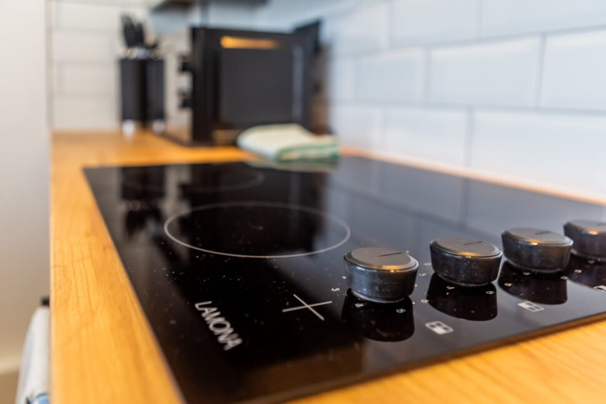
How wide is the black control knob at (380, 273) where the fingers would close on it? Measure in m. roughly 0.045 meters
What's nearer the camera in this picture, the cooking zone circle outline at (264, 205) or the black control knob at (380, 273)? Looks like the black control knob.
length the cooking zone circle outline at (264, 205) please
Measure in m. My estimate is 0.169 meters.
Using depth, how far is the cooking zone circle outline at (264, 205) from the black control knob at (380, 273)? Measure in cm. About 27.0 centimeters apart.
